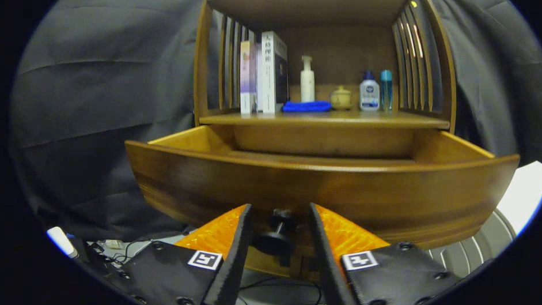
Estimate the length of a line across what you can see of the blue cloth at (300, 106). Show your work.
True size ≈ 13.7 cm
Opposite edges: (283, 106), (331, 106)
Size in the image = 331 - 283 = 48 px
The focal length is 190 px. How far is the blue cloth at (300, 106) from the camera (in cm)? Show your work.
Depth = focal length × true size / size in the image = 190 × 13.7 / 48 = 54.2 cm
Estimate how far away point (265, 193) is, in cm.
16.1
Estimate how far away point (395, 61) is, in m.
0.548
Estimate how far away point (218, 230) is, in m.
0.098
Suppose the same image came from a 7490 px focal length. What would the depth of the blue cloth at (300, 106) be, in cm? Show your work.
Depth = focal length × true size / size in the image = 7490 × 13.7 / 48 = 2137.8 cm
